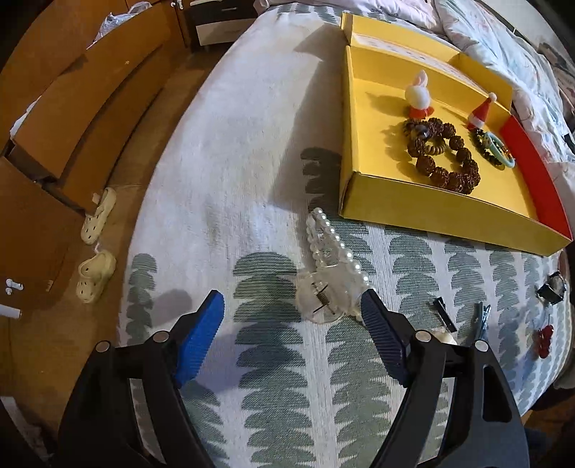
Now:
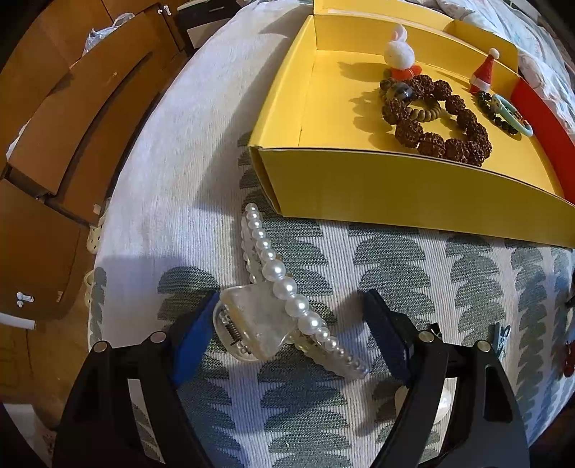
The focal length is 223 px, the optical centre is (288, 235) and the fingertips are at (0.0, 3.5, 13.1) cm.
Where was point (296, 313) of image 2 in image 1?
[362, 283]
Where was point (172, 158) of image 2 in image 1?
[236, 159]
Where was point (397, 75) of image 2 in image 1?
[415, 113]
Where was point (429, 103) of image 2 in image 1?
[437, 140]
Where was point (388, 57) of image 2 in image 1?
[410, 97]
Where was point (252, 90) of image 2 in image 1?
[303, 109]
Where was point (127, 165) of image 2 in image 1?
[170, 158]
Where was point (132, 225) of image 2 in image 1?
[190, 214]
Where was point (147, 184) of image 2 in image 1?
[208, 178]
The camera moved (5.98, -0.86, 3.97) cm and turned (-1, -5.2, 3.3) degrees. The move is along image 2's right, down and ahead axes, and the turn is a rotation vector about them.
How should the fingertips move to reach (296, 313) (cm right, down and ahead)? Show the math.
In image 1: (362, 283)
Lens distortion: small
Without the rotation = (362, 283) rotated by (1, 5.2, -3.3) degrees = (388, 276)
Parallax in x = 388 - 296 = 92 px
Pixels from centre = 388 - 288 = 100 px
Depth = (focal length * move right - pixels from centre * move ahead) / parallax = (223 * 5.98 - 100 * 3.97) / 92 = (1333.54 - 397) / 92 = 936.54 / 92 = 10.2 cm
Right of the camera: about 0.4 cm
Down from the camera: about 3.7 cm
From the fingertips = (right, down, depth) - fingertips = (0.4, 3.7, 10.2) - (0.0, 3.5, 13.1) = (0.4, 0.2, -2.9) cm
If I closed now, would that point be between the fingertips? maybe
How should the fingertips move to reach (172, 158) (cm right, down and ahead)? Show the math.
In image 1: (236, 159)
Lens distortion: too large to triangulate
Estimated depth: about 15.8 cm
Right of the camera: about -9.6 cm
Down from the camera: about -6.3 cm
From the fingertips = (right, down, depth) - fingertips = (-9.6, -6.3, 15.8) - (0.0, 3.5, 13.1) = (-9.6, -9.8, 2.7) cm
If I closed now, would that point be between the fingertips? no
